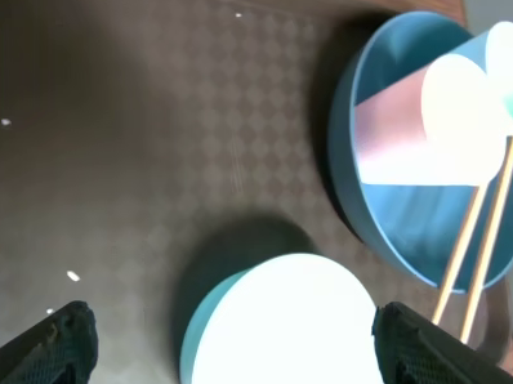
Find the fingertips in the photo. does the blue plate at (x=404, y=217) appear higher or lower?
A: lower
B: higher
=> B: higher
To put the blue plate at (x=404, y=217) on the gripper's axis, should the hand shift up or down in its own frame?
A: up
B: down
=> B: down
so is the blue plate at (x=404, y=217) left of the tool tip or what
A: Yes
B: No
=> B: No
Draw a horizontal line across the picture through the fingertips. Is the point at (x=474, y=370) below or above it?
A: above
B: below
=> B: below
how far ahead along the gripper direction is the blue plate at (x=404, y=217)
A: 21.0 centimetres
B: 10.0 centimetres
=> A: 21.0 centimetres
